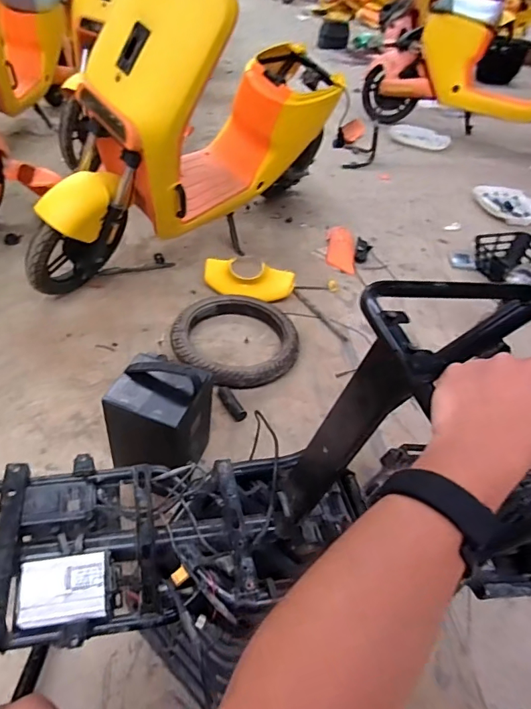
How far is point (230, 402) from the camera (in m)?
1.101
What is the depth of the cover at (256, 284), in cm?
141.2
